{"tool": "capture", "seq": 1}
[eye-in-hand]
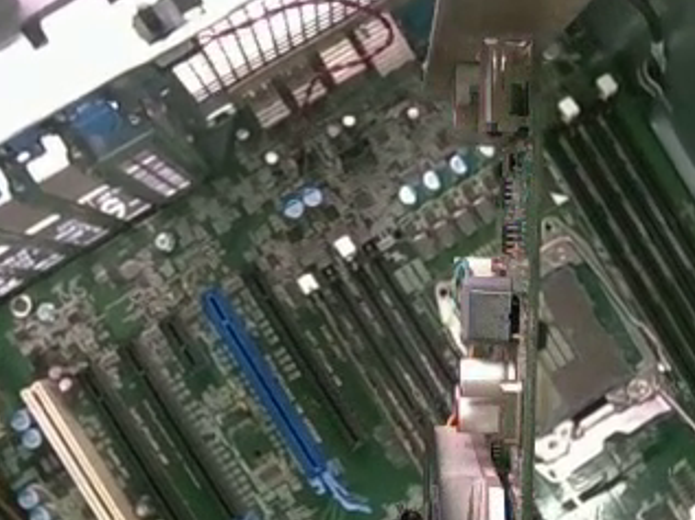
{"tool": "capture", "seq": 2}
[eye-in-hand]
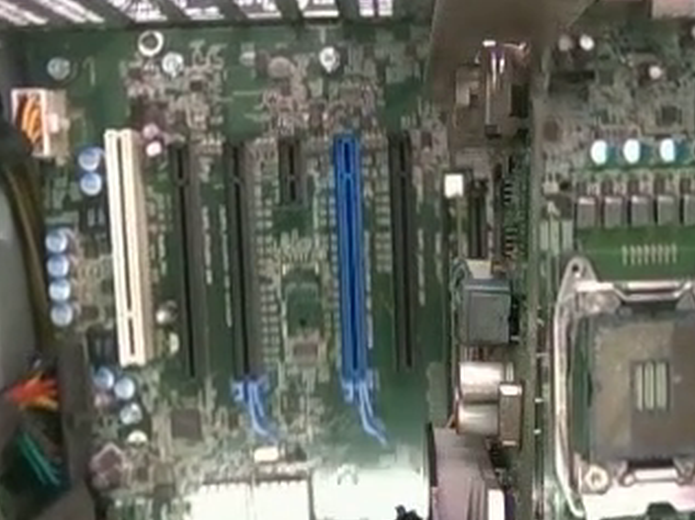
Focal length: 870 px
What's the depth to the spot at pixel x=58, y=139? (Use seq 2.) 12.7 inches
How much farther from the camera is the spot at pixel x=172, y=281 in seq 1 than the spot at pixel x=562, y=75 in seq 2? 2.5 inches
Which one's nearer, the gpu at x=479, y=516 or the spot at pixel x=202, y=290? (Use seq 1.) the gpu at x=479, y=516
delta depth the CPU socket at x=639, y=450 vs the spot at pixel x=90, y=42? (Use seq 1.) 5.4 inches
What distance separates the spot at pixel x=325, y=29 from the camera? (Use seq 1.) 13.8 inches
